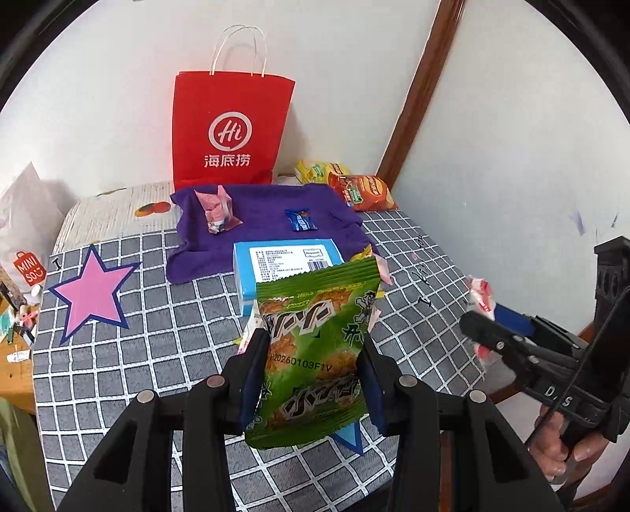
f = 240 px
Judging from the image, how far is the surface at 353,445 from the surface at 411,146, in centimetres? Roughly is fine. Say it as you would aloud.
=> Eighty-six centimetres.
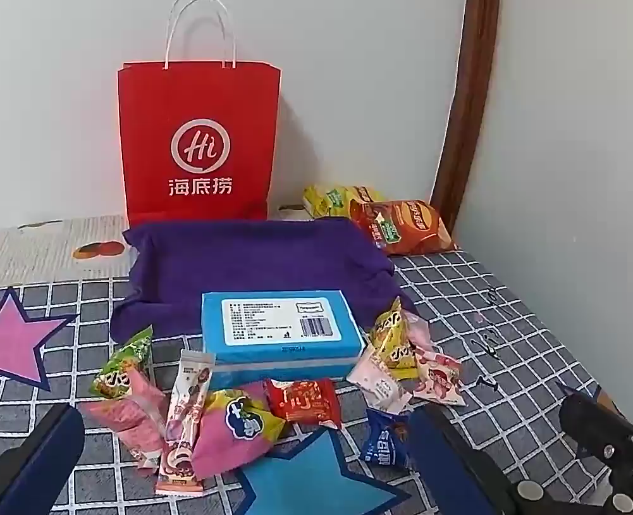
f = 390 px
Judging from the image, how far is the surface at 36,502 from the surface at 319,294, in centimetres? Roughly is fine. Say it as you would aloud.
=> Thirty-eight centimetres.
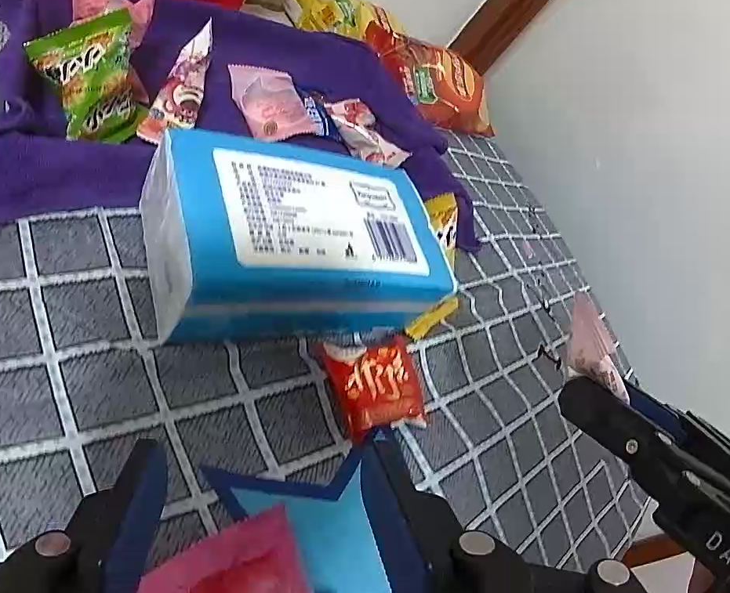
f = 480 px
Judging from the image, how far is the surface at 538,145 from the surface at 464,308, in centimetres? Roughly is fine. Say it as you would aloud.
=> Forty-nine centimetres.
